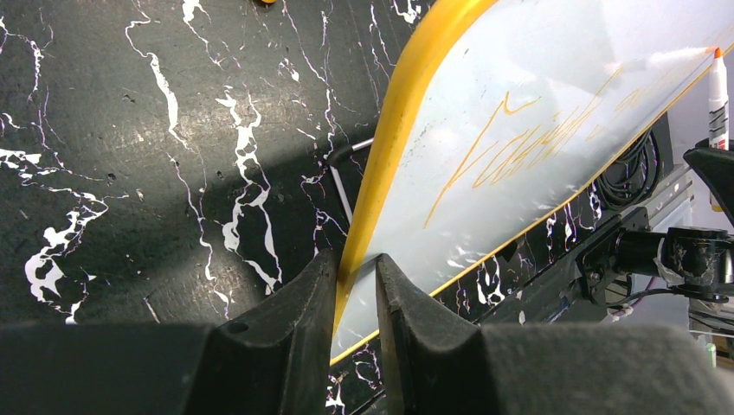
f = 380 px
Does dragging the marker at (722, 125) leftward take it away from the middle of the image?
No

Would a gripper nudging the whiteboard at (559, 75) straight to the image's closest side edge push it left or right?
Right

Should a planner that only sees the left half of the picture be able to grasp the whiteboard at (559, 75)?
No

